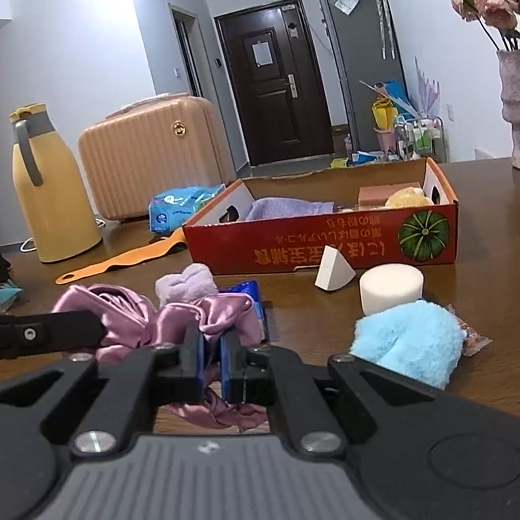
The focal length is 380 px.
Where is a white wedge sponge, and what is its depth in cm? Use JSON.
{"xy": [333, 271], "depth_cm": 37.7}
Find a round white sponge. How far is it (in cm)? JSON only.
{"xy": [391, 287], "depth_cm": 30.4}
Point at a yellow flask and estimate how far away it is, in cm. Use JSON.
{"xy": [52, 197], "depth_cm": 67.9}
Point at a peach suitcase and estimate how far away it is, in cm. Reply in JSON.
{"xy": [152, 156], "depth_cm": 78.6}
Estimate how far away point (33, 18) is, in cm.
290.1
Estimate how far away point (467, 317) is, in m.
0.276
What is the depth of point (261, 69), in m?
4.618
